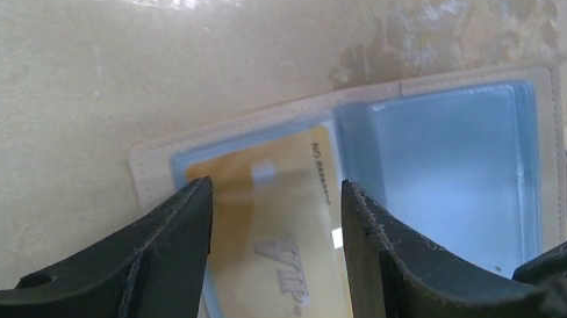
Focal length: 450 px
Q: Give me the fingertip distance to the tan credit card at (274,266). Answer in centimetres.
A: 4 cm
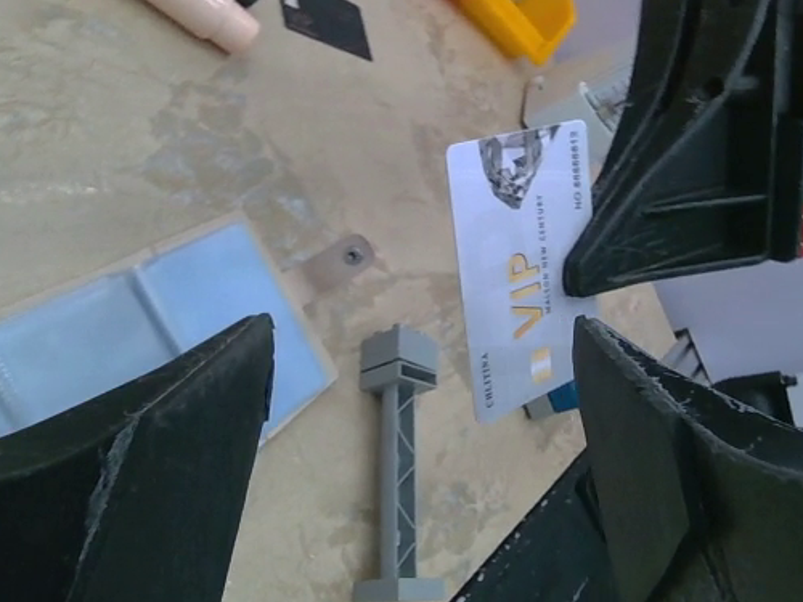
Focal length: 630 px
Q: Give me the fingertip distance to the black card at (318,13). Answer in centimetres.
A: 37 cm
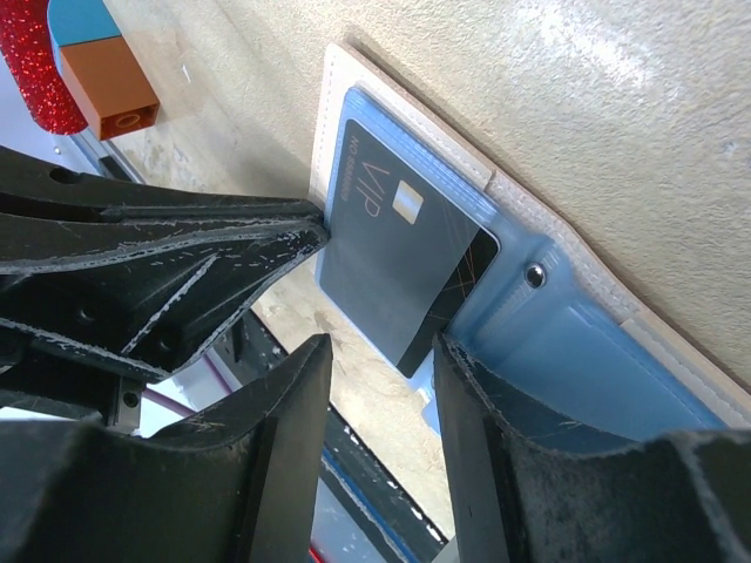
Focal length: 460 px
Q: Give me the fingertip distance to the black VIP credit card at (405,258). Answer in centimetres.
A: 3 cm
